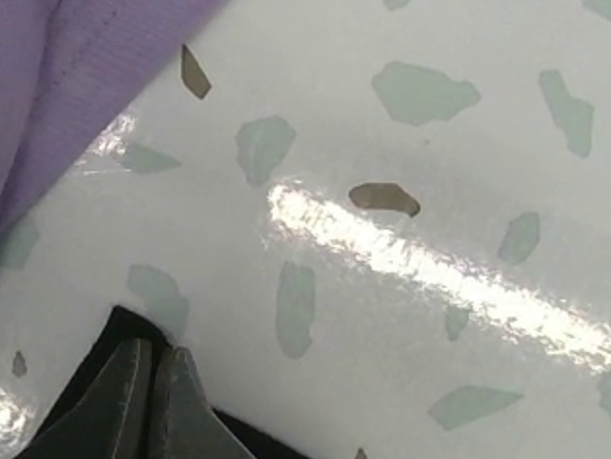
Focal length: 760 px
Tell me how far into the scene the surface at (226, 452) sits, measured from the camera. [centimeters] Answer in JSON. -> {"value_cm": 9.1}
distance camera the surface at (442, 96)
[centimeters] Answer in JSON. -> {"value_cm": 15.4}
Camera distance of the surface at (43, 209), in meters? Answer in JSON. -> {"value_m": 0.145}
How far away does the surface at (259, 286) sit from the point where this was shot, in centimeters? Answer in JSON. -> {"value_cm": 15.2}
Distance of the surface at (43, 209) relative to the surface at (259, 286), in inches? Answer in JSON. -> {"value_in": 1.8}
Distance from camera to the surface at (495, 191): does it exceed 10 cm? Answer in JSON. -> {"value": true}
